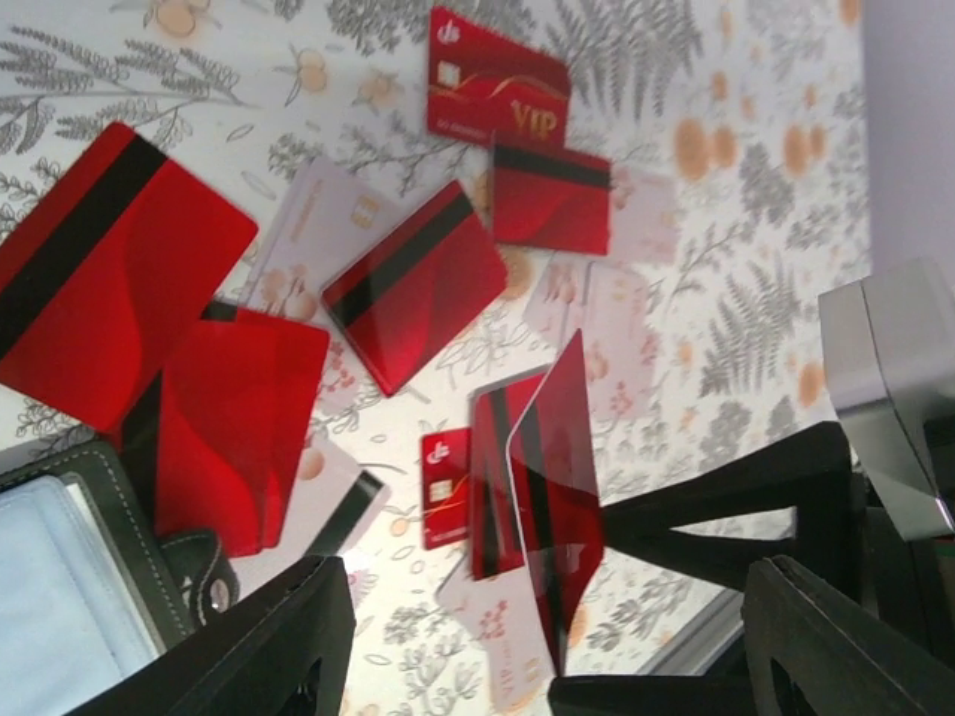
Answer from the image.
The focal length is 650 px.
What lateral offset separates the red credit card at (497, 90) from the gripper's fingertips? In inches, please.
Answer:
Left by 1.0 inches
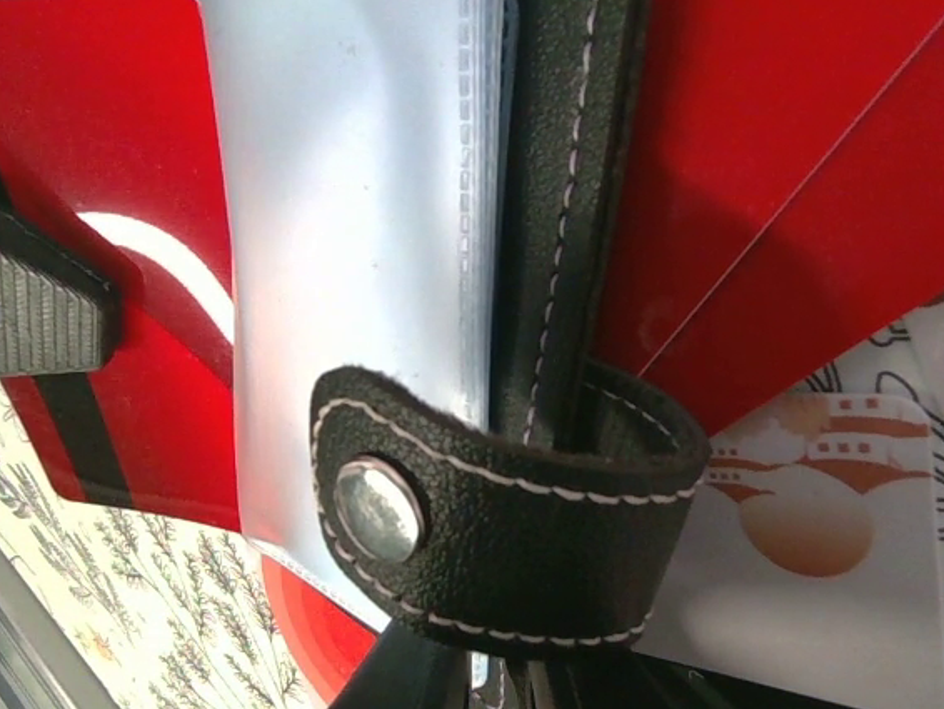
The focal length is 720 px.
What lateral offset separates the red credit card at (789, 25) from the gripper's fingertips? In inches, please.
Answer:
Right by 0.9 inches
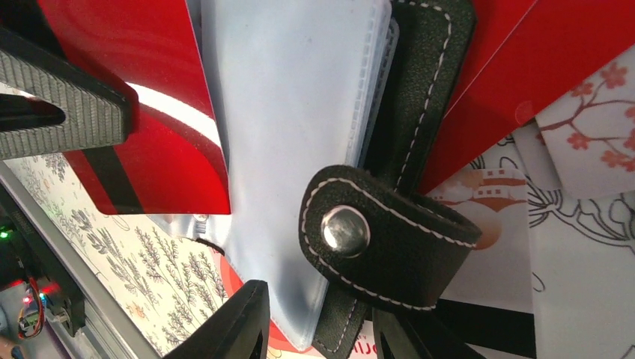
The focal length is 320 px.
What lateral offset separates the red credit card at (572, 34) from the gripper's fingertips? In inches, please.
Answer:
Right by 1.7 inches
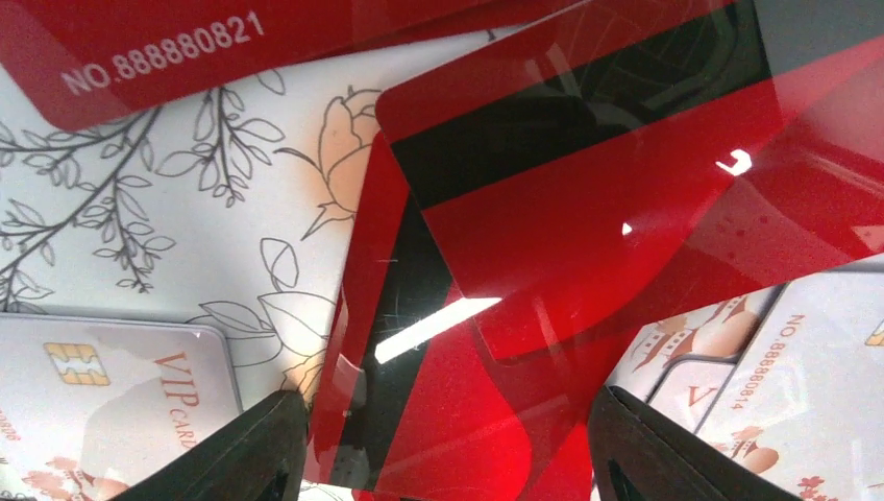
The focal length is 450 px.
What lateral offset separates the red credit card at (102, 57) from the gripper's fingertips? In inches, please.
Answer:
Left by 1.7 inches
